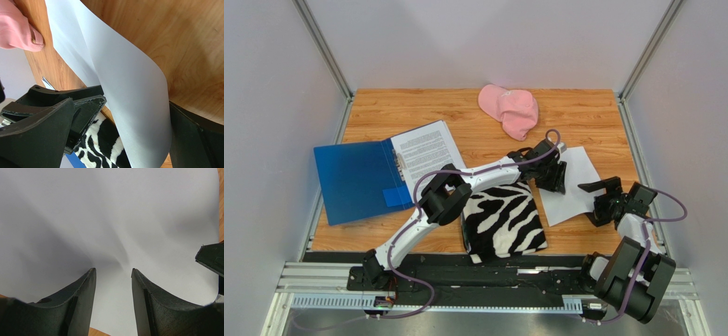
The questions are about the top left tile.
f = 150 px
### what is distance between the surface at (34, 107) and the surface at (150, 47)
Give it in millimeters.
158mm

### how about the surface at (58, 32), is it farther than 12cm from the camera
yes

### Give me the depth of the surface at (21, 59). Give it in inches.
30.0in

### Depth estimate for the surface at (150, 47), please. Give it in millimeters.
134mm

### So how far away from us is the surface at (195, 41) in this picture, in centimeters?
10.1cm

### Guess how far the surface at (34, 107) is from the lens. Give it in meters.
0.193m

